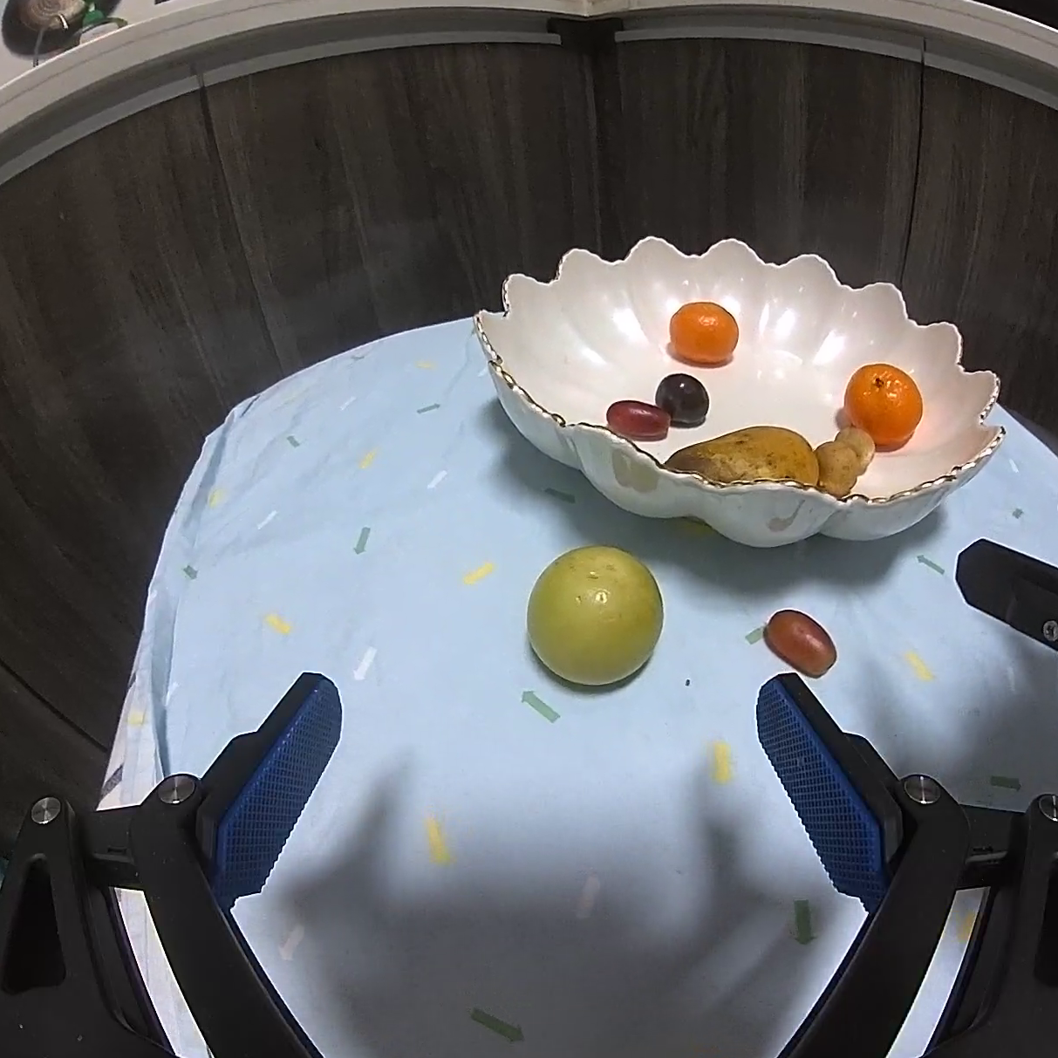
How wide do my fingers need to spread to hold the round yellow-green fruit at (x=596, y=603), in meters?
0.044 meters
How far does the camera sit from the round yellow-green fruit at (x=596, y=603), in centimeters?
16.3 centimeters
